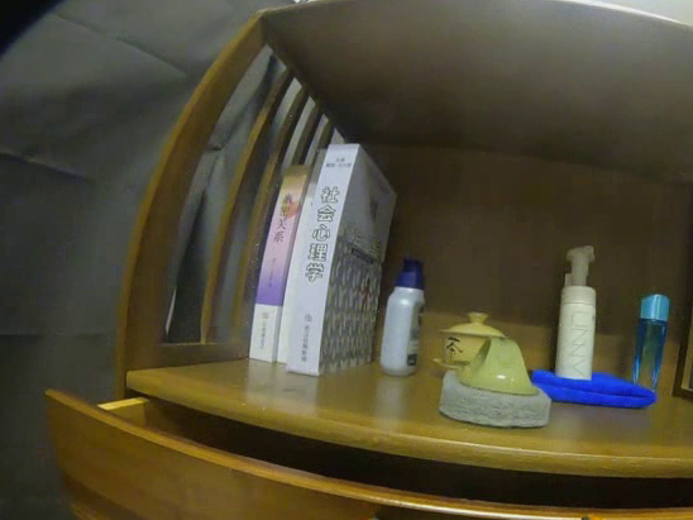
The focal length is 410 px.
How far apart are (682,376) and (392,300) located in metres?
0.406

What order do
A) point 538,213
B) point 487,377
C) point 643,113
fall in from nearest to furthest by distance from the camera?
point 487,377, point 643,113, point 538,213

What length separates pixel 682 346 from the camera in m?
0.416

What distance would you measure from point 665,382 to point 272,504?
0.546 m

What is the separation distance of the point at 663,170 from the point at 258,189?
1.751 ft

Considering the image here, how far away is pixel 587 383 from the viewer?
1.066 feet

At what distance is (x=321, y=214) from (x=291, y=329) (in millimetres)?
123

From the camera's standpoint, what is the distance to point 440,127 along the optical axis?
0.544 metres

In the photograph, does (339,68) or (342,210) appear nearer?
(342,210)

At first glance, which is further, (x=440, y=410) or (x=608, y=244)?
(x=608, y=244)

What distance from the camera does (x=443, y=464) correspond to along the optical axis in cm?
19.1

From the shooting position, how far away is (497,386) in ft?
0.765

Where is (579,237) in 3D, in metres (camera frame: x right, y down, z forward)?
(0.317, -0.049, 0.515)

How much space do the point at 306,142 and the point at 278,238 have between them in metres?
0.149

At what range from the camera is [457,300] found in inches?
21.56

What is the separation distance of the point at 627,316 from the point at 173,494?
1.856ft

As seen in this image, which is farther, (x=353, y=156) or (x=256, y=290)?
(x=256, y=290)

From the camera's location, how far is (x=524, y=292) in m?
0.521

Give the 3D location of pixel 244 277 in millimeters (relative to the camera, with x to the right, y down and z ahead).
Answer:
(-106, 16, 424)

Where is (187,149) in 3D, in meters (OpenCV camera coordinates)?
(-0.134, -0.107, 0.310)

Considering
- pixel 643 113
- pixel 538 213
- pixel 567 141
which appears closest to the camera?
pixel 643 113

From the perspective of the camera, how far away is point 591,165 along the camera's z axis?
0.531m

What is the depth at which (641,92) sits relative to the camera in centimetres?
32.5
